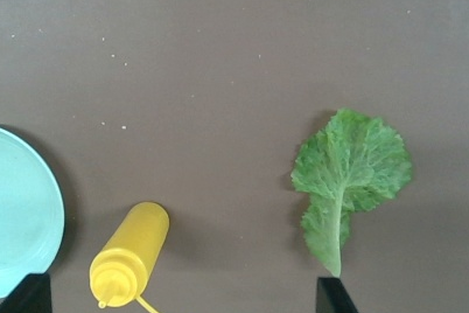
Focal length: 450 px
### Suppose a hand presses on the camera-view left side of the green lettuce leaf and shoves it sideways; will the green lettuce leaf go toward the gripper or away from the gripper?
away from the gripper

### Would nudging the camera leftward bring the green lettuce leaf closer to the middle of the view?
no

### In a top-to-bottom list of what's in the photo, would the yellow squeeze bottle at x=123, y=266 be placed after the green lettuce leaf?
yes

